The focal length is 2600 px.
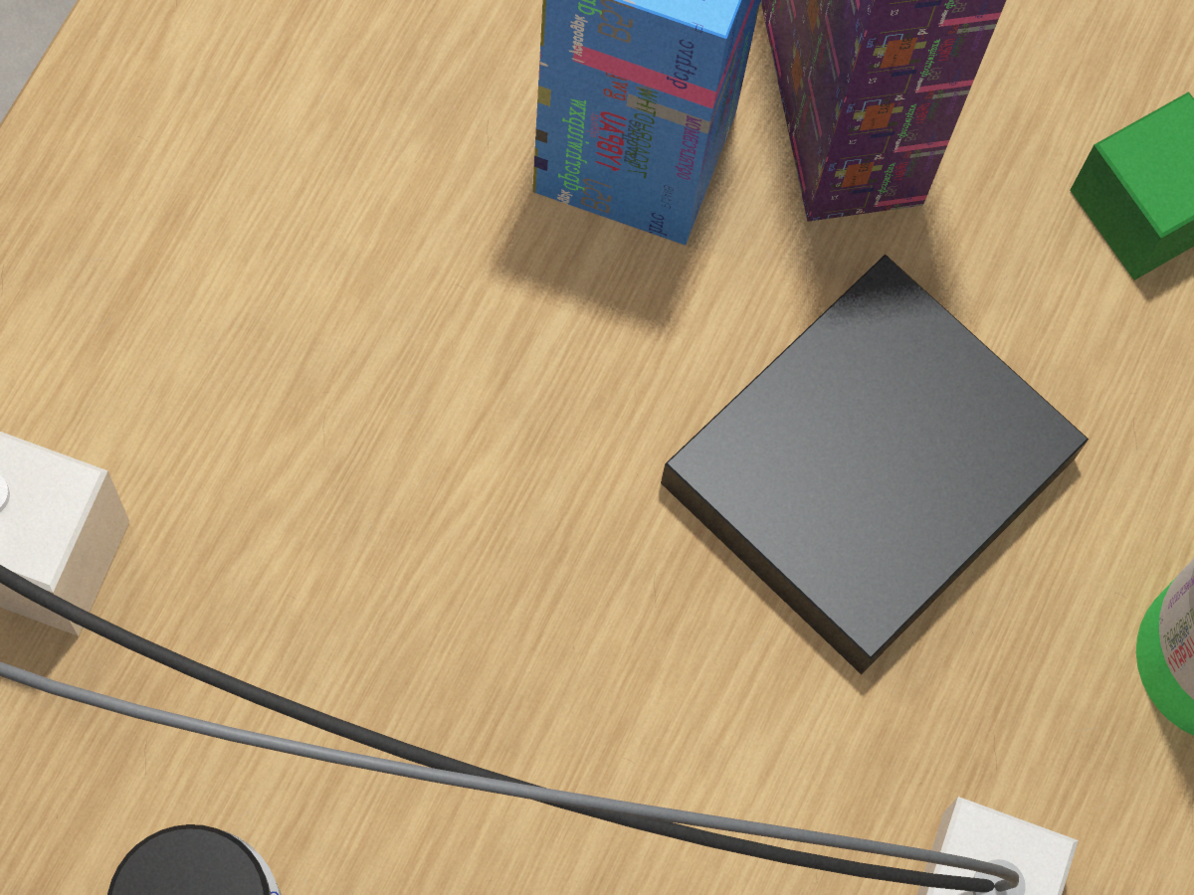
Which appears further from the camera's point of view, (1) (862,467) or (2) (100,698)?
(1) (862,467)

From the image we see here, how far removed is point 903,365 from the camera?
112.6 centimetres

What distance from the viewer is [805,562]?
1.096m

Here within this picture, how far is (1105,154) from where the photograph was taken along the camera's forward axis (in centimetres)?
113.8

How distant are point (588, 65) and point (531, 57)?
16.1 centimetres

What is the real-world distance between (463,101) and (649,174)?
0.390ft

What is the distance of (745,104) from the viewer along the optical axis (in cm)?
119.5

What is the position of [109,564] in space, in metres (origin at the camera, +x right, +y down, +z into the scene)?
(-0.208, 0.050, 1.109)

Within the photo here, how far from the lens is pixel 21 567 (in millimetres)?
1034

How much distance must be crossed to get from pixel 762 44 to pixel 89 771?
450 mm

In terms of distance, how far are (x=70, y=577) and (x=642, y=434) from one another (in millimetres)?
257

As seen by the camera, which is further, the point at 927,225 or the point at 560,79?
the point at 927,225

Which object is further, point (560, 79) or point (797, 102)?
point (797, 102)

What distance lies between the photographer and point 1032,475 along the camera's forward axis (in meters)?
1.113

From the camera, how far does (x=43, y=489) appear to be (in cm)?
104.4

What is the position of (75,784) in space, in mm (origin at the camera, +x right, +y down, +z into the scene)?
(-217, 140, 1082)

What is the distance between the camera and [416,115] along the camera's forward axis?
3.890 feet
